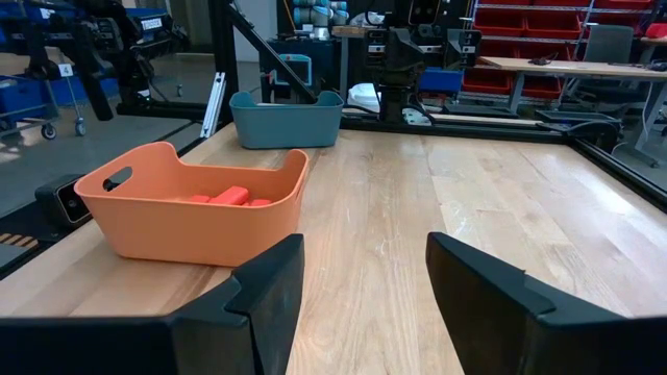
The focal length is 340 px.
* **tool tip to the red block at (235, 196):** 31 centimeters.
